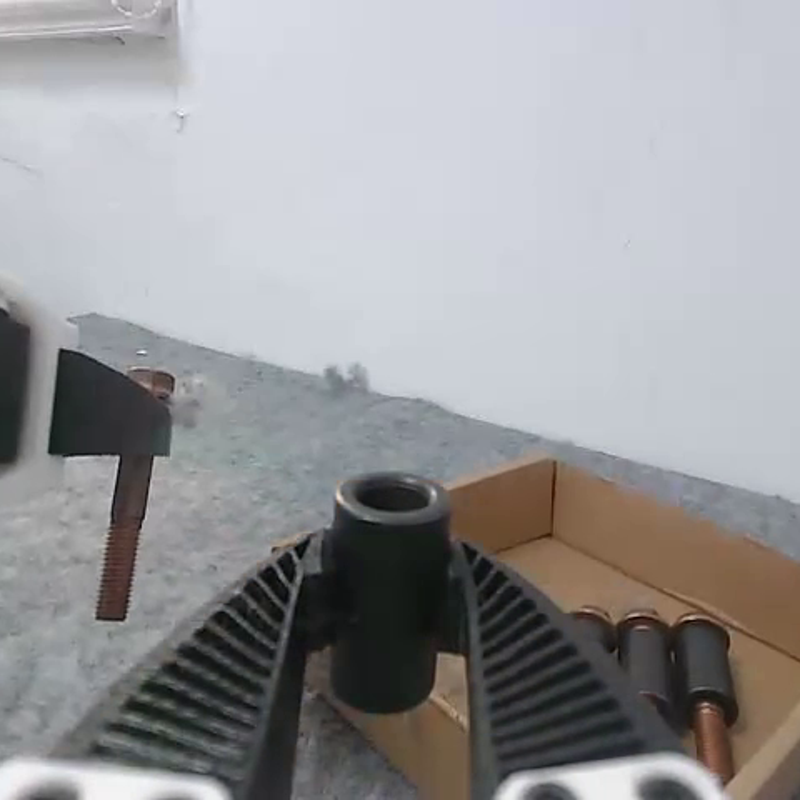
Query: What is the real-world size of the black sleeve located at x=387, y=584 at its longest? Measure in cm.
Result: approximately 4 cm
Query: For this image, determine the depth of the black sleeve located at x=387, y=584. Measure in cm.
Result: approximately 11 cm
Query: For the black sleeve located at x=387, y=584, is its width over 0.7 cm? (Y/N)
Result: Y
